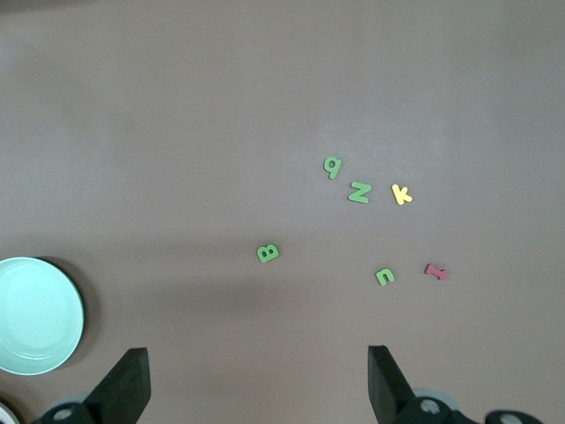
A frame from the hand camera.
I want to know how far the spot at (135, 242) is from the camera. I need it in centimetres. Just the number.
62.0
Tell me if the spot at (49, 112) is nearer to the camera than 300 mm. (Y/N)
N.
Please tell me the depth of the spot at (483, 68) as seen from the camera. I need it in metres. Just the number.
0.574
